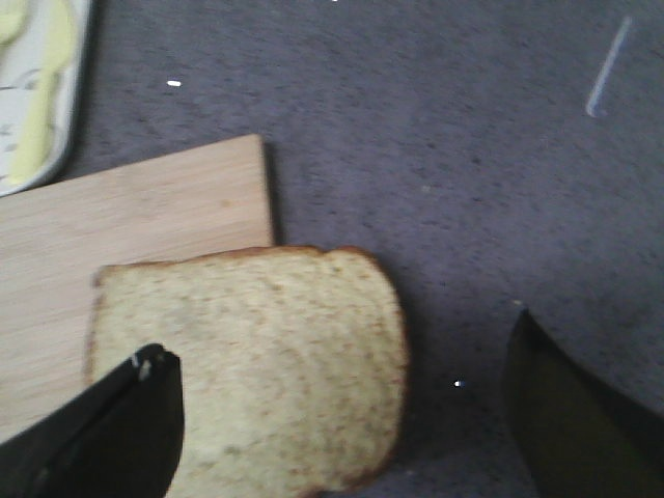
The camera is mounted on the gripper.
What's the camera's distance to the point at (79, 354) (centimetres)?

It's roughly 25.4 centimetres from the lens.

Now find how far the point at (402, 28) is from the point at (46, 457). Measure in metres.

About 0.327 metres, straight-line.

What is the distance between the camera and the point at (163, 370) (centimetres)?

Its depth is about 10.5 centimetres.

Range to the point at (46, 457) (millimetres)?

The camera is 72 millimetres from the point at (46, 457).

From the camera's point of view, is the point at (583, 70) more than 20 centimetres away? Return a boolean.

True

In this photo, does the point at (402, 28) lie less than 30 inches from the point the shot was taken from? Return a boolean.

True

